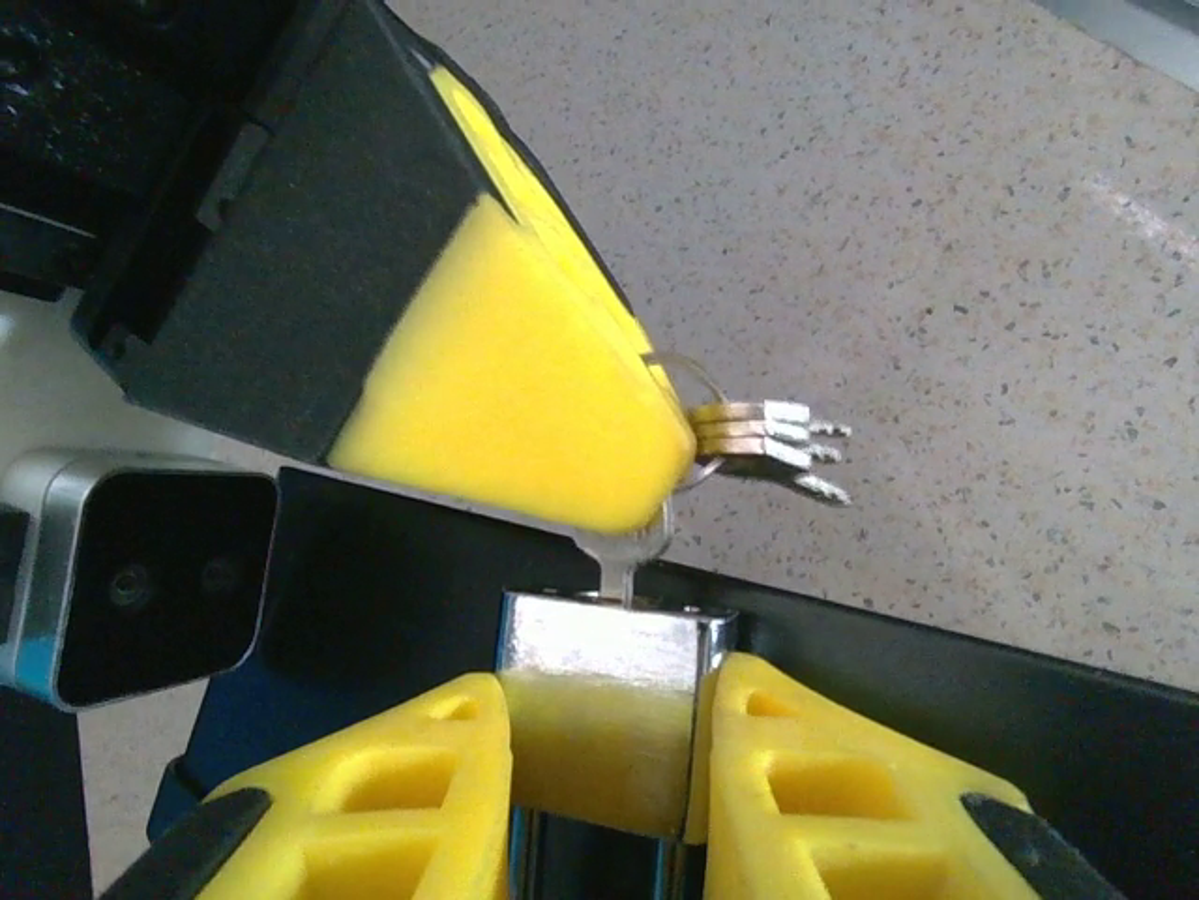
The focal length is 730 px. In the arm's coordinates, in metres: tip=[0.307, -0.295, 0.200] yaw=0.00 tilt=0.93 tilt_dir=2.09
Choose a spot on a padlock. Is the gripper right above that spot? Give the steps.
Padlock: at (604, 645)
Going straight down, the gripper lands at: (609, 717)
Gap right in the image ≈ 0.004 m
Gap up in the image ≈ 0.009 m
Image right, in the arm's axes = (cos(yaw), sin(yaw)) = (cos(0.00), sin(0.00)) = (1.000, 0.000)
Image up, in the arm's axes = (-sin(yaw), cos(yaw)) = (0.000, 1.000)
Move = gap right × image right + gap up × image up = 0.004 × (1.000, 0.000) + 0.009 × (0.000, 1.000) = (0.004, 0.009) m
New position = tip + move = (0.307, -0.295) + (0.004, 0.009) = (0.311, -0.286) m
Length of the move = √(0.004² + 0.009²) = 0.010 m
Lined up (within 0.02 m)? 0.010 < 0.02, so yes
